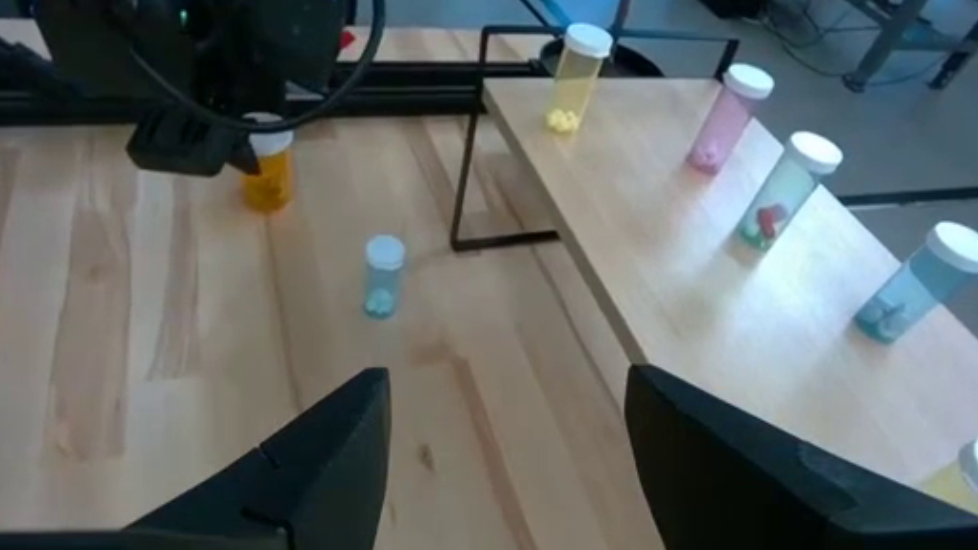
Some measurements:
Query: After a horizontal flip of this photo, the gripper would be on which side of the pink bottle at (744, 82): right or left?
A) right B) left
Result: A)
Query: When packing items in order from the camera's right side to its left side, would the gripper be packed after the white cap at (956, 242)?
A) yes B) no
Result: A)
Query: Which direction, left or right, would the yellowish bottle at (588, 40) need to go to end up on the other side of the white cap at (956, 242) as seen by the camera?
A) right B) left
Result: A)
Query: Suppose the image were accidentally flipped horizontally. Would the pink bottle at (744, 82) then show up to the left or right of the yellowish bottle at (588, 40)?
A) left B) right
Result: A)
